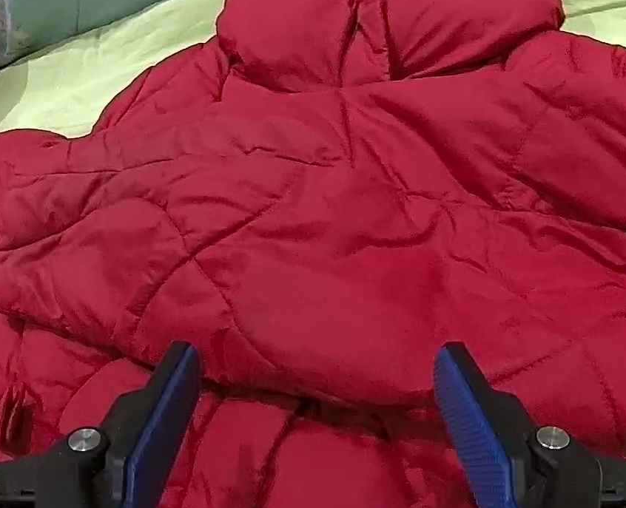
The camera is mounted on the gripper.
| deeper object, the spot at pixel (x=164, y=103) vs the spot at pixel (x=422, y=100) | the spot at pixel (x=164, y=103) |
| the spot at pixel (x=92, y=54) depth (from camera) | 447mm |
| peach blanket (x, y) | not in frame |
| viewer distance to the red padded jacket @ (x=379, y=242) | 179mm |
